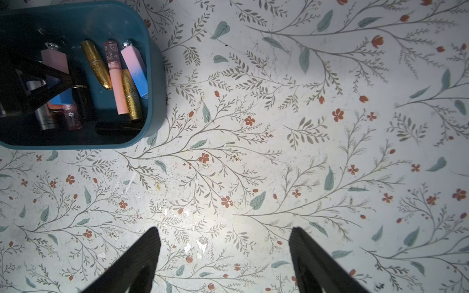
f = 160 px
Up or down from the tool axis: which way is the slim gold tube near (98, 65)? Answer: up
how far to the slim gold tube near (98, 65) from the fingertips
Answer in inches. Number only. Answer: 11.6
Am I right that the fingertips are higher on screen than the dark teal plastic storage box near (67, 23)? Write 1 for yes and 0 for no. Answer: 0
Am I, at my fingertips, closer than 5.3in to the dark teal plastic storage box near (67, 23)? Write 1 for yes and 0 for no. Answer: 0
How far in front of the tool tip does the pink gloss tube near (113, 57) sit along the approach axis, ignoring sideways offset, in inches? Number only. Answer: 8.2
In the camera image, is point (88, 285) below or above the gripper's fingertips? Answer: below
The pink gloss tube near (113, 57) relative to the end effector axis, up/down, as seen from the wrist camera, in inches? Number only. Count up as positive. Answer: 3.4
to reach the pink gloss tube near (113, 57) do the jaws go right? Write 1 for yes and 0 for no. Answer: 0
